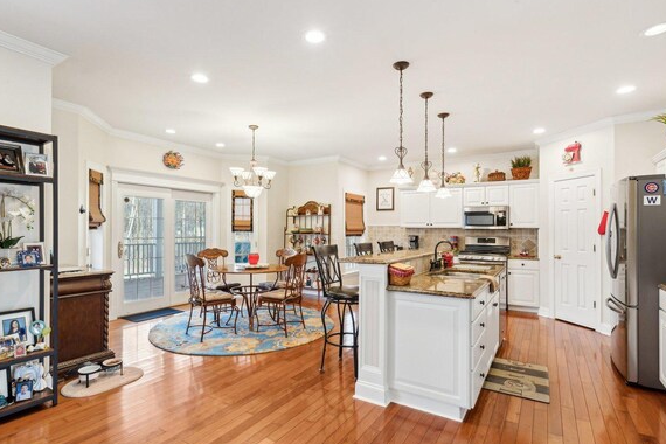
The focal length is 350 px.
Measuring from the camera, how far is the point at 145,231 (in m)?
5.58

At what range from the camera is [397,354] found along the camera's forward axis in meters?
2.69

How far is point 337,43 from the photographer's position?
2.67 meters

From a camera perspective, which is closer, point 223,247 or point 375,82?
point 375,82

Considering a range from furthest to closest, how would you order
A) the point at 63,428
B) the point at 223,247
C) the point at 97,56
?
the point at 223,247 > the point at 97,56 > the point at 63,428

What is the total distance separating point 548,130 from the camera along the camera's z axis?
502 centimetres

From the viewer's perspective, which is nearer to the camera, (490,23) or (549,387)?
(490,23)

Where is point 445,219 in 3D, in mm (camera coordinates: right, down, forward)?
(2058, -53, 6540)

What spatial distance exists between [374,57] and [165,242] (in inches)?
179

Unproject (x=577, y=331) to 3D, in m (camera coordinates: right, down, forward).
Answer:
(3.16, 1.41, 4.65)

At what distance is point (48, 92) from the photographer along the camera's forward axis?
2.78 meters

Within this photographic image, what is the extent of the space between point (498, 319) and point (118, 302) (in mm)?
5075

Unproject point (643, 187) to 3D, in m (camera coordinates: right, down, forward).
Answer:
(2.56, -0.28, 2.99)

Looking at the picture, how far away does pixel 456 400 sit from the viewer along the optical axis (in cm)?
245

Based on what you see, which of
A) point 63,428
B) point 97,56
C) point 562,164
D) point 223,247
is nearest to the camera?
point 63,428

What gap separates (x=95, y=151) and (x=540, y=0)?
4930 millimetres

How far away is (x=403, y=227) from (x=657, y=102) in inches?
159

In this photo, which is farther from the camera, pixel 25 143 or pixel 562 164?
pixel 562 164

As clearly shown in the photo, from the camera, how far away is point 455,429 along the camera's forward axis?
239 centimetres

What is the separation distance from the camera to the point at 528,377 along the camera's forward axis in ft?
10.4

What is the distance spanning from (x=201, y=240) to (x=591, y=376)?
5765 mm

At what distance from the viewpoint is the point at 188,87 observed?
138 inches

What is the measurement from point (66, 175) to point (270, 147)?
299cm
